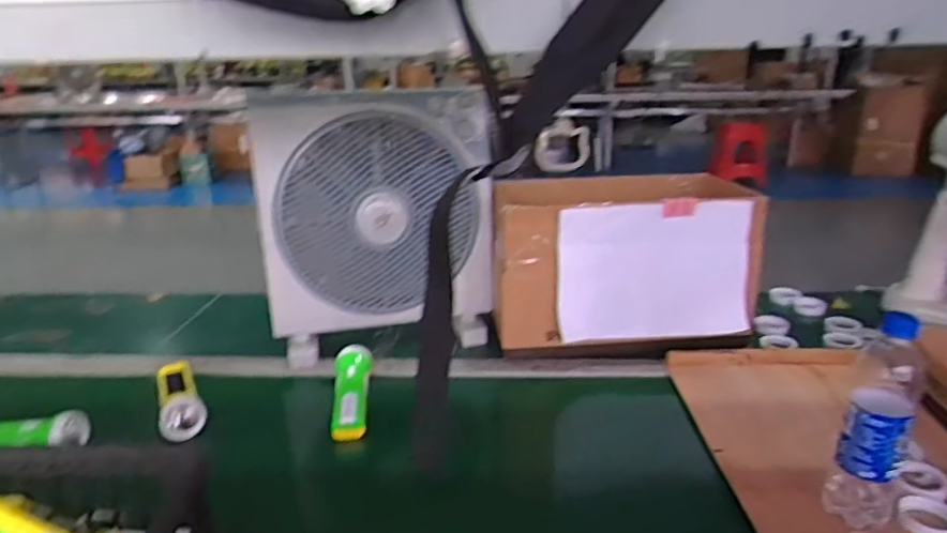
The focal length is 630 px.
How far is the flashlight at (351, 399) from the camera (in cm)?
92.3
